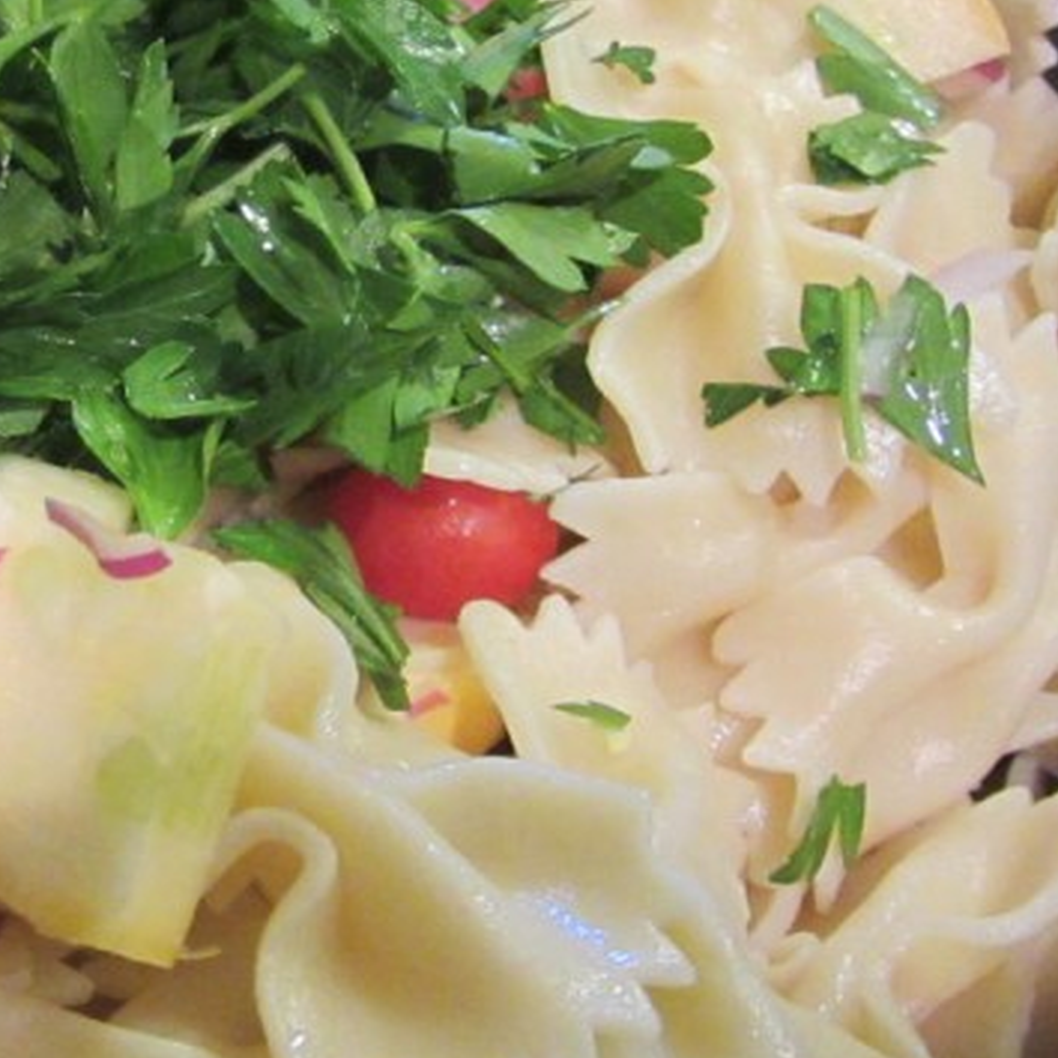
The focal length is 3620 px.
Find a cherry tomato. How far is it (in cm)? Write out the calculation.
Pixel: (443, 542)
Opposite edges: (324, 509), (554, 557)
Span in pixels = √((554 − 324)² + (557 − 509)²) = 235 px
True span ≈ 1.8 cm
Distance from the camera = focal length × true span / span in pixels = 3620 × 1.8 / 235 = 27.7 cm
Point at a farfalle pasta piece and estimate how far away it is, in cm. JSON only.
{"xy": [497, 966], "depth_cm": 25.6}
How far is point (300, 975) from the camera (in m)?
0.255
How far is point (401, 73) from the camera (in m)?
0.292
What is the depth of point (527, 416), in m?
0.288
